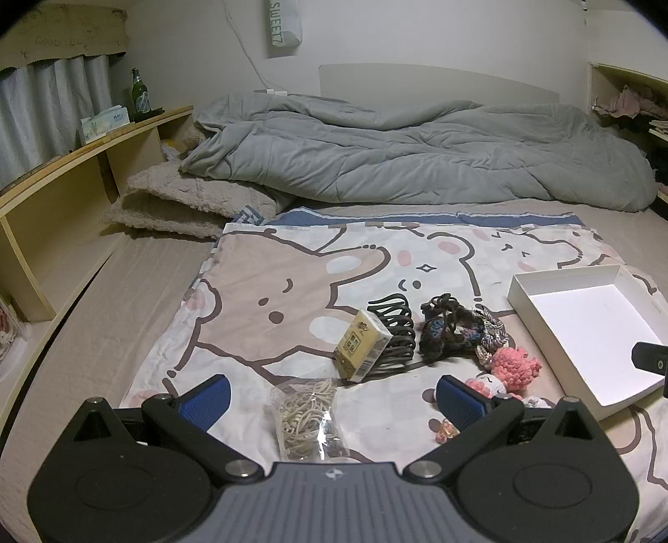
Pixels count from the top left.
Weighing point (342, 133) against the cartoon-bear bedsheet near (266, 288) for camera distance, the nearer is the cartoon-bear bedsheet near (266, 288).
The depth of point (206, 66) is 96 centimeters.
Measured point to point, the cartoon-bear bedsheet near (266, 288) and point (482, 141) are 88 centimeters apart.
